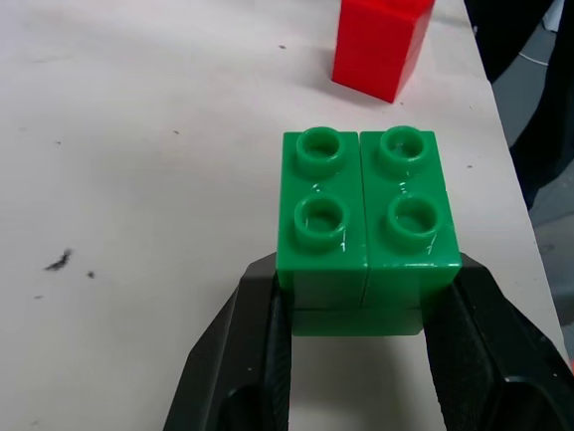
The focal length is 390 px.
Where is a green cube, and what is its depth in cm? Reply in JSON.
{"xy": [321, 251], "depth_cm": 7.3}
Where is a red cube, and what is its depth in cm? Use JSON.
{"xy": [381, 32], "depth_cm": 15.9}
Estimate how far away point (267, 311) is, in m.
0.073
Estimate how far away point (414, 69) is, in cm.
20.4
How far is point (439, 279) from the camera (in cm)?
7.5
